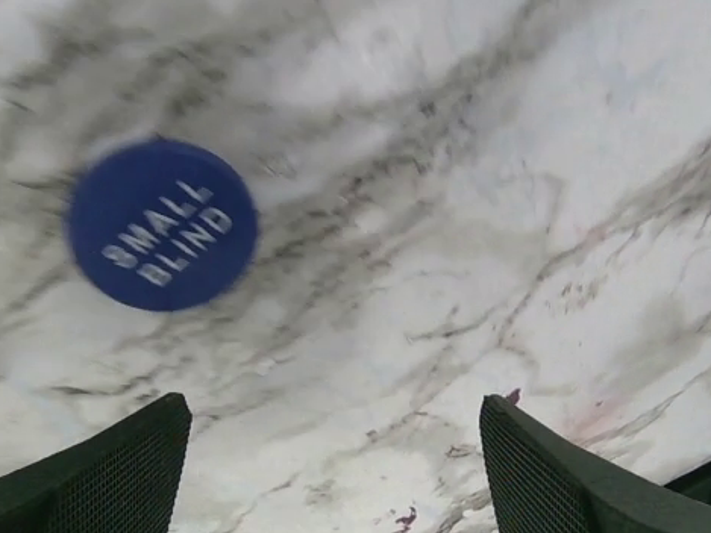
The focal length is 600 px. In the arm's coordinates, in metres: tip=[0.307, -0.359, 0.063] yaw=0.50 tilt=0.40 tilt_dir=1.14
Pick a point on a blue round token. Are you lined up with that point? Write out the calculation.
Blue round token: pixel (161, 214)
Where the gripper would land: (291, 310)
Error right in the picture ≈ -0.032 m
Error up in the picture ≈ 0.039 m
Picture right, in the arm's axes = (cos(yaw), sin(yaw)) = (cos(0.50), sin(0.50)) = (0.878, 0.479)
Picture up, in the arm's axes = (-sin(yaw), cos(yaw)) = (-0.479, 0.878)
Move = error right × picture right + error up × picture up = -0.032 × (0.878, 0.479) + 0.039 × (-0.479, 0.878) = (-0.047, 0.019) m
Goal = tip + move = (0.307, -0.359) + (-0.047, 0.019) = (0.260, -0.340) m
Distance to move = √((-0.047)² + 0.019²) = 0.051 m
Lined up (within 0.02 m)? 0.051 ≥ 0.02, so no
